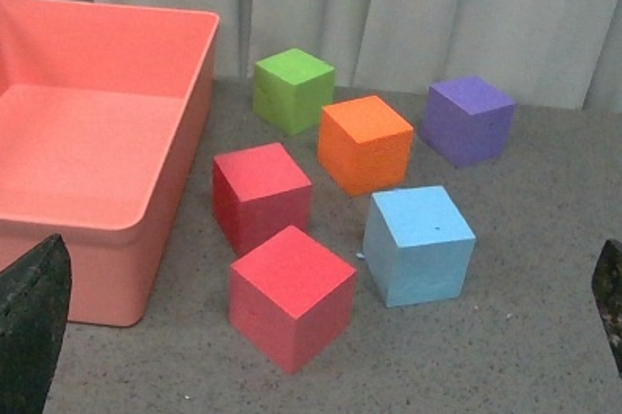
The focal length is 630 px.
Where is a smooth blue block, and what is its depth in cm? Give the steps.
Position in the image: (418, 237)
Endpoints: (413, 189), (425, 301)
Apparent span = √((425 - 413)² + (301 - 189)²) = 113 px
True span ≈ 8.2 cm
Depth = focal length · true span / apparent span = 630 · 8.2 / 113 = 45.7 cm
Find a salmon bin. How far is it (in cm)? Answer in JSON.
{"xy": [47, 116], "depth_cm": 64.1}
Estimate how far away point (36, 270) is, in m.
0.09
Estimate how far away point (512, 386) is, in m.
0.41
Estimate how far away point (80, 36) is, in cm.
65.4
